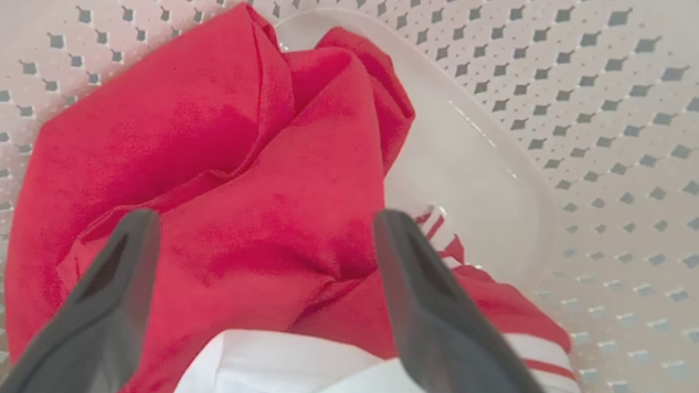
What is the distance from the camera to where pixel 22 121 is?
0.19 metres

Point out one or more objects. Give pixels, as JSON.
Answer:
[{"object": "clothing", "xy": [235, 144]}]

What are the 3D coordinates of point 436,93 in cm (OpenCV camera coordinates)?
(3.8, -4.6, 24.5)

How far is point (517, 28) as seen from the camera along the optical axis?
19.1 centimetres

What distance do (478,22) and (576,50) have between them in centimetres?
3.6

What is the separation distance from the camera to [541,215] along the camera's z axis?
24.3 cm

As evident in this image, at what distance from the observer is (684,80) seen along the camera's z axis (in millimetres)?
165

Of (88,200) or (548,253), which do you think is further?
(548,253)

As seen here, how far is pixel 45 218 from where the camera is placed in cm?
18.0

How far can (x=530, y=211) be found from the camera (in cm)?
24.8

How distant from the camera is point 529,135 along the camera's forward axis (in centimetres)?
22.5

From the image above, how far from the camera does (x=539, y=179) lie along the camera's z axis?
236 millimetres

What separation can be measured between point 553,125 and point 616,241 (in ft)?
0.15

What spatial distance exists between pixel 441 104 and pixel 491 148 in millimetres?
29

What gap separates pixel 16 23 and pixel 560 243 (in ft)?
0.72

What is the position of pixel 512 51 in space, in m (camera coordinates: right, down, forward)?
(0.059, -0.052, 0.201)
